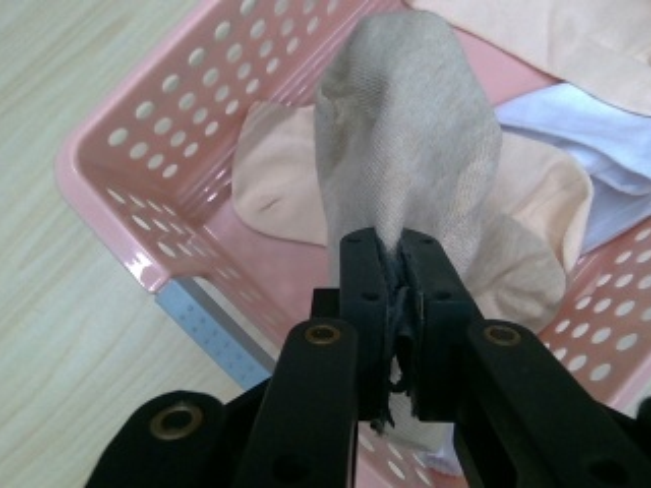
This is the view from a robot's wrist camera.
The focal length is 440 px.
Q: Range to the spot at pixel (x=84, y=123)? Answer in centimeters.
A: I'd say 16.9 cm.
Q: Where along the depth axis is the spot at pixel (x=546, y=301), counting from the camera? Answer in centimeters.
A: It's about 19.6 cm away.
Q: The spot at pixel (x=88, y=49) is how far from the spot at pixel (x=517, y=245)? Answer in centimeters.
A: My estimate is 26.1 cm.
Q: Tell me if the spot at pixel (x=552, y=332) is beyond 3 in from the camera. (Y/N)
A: Y
